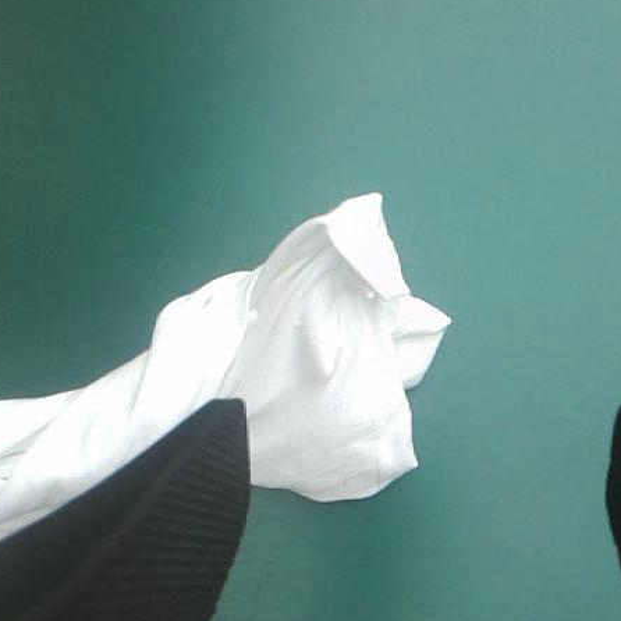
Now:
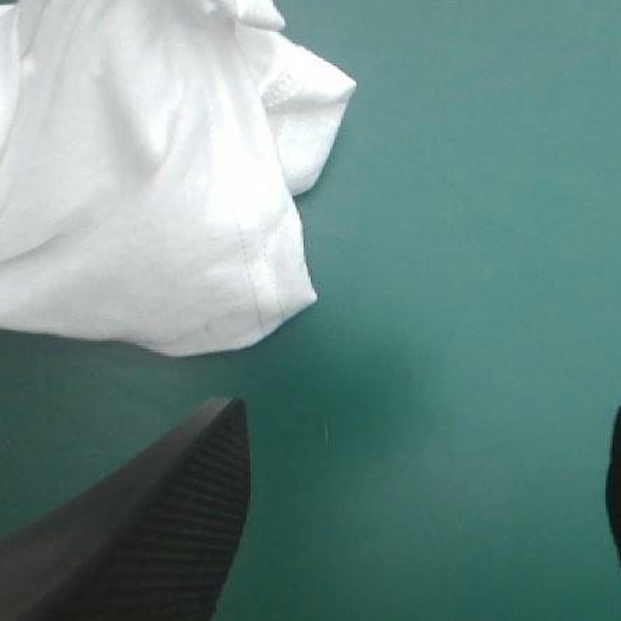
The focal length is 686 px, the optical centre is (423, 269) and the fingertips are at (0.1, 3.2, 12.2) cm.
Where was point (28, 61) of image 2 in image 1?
[253, 313]
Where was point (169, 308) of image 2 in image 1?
[322, 469]
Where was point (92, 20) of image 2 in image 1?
[300, 297]
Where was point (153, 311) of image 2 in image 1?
[312, 470]
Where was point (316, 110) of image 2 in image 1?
[425, 337]
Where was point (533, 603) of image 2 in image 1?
out of view
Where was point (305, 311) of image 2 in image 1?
[408, 473]
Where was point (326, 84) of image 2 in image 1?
[432, 322]
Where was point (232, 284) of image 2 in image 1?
[364, 454]
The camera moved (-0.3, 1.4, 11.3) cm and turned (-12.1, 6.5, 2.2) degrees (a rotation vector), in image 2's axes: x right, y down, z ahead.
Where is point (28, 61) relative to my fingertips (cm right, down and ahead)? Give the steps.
Match in image 1: (253, 313)
Lens distortion: small
With the camera's turn undone = (253, 313) rotated by (12.1, -6.5, -2.2) degrees = (165, 175)
Shift in x = 165 - 28 = 137 px
Pixels from centre = 165 - 423 = -258 px
Depth = (focal length * move right - pixels from centre * move ahead) / shift = (686 * (-0.3) - (-258) * 11.3) / 137 = (-205.8 - (-2915.4)) / 137 = 2709.6 / 137 = 19.8 cm
Right of the camera = (x - centre x) * depth / focal length = (28 - 423) * 19.8 / 686 = -11.4 cm
Down from the camera = (y - centre y) * depth / focal length = (61 - 269) * 19.8 / 686 = -6.0 cm
Offset = (right, down, depth) - fingertips = (-11.4, -6.0, 19.8) - (0.1, 3.2, 12.2) = (-11.5, -9.2, 7.6) cm
Would closing now pinch that exact spot? no
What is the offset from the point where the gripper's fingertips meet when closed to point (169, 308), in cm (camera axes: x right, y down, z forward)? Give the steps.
Match in image 1: (322, 469)
Lens distortion: small
With the camera's turn undone = (322, 469) rotated by (12.1, -6.5, -2.2) degrees = (251, 327)
Shift in x = 251 - 169 = 82 px
Pixels from centre = 251 - 423 = -172 px
Depth = (focal length * move right - pixels from centre * move ahead) / shift = (686 * (-0.3) - (-172) * 11.3) / 82 = (-205.8 - (-1943.6)) / 82 = 1737.8 / 82 = 21.2 cm
Right of the camera = (x - centre x) * depth / focal length = (169 - 423) * 21.2 / 686 = -7.8 cm
Down from the camera = (y - centre y) * depth / focal length = (308 - 269) * 21.2 / 686 = 1.2 cm
Offset = (right, down, depth) - fingertips = (-7.8, 1.2, 21.2) - (0.1, 3.2, 12.2) = (-7.9, -2.0, 9.0) cm
Would closing now pinch that exact spot? no
